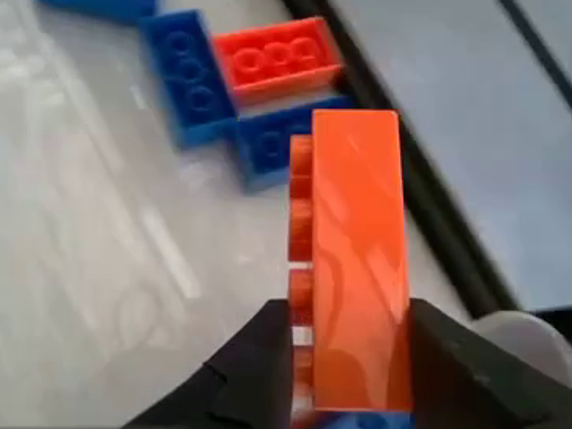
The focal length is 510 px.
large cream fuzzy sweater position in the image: No large cream fuzzy sweater visible.
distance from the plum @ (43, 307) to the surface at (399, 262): Not in this picture.
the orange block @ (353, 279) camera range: 0.102 m.
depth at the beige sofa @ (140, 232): Beige sofa not found.
